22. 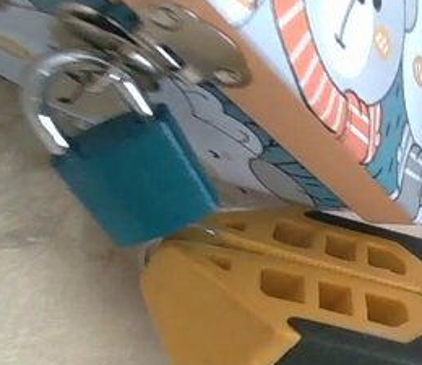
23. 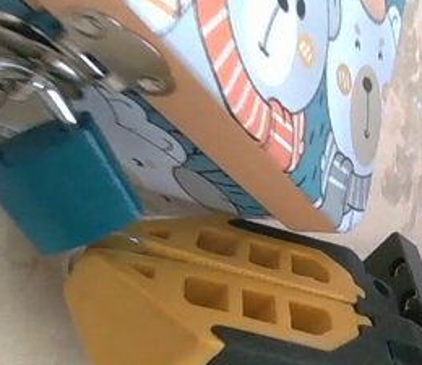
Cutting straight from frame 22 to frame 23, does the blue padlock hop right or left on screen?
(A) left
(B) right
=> (A) left
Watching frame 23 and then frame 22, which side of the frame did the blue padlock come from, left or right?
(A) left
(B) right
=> (A) left
